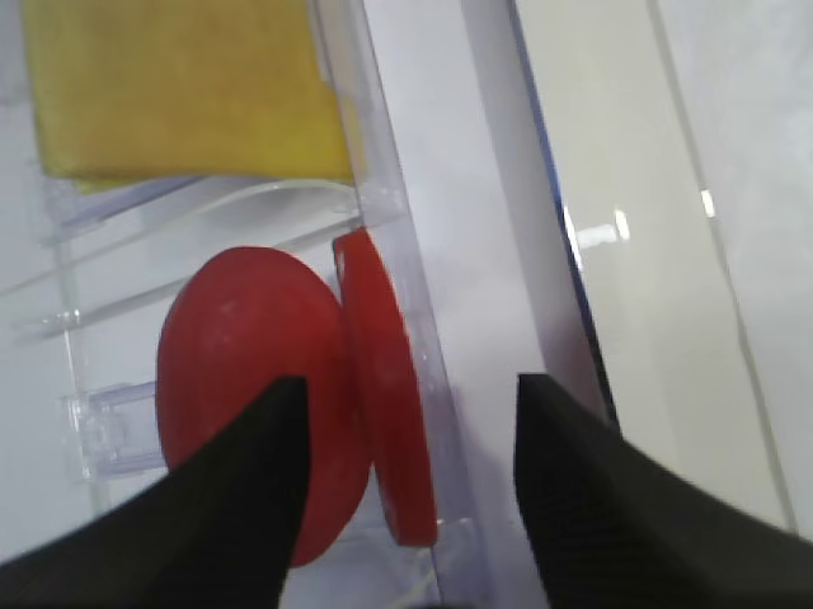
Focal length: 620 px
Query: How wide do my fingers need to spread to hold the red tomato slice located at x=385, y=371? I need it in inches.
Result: 0.5 in.
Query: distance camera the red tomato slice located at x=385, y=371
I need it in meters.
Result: 0.137 m.
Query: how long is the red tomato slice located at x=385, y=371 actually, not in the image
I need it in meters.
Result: 0.074 m.
